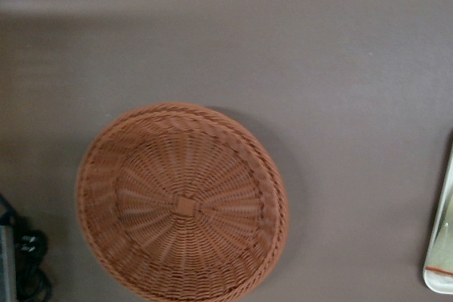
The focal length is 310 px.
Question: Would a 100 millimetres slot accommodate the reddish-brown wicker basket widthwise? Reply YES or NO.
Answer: NO

